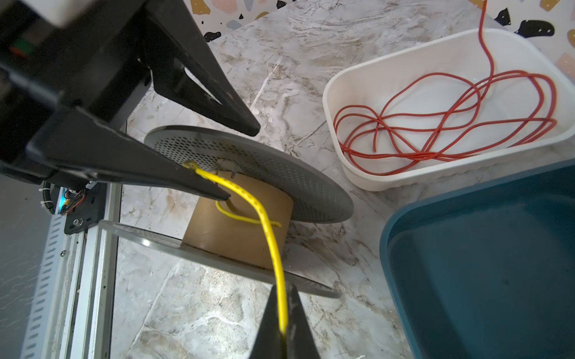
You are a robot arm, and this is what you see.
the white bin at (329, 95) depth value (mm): 290
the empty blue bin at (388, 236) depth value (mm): 206
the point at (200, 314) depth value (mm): 276
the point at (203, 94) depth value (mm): 144
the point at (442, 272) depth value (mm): 236
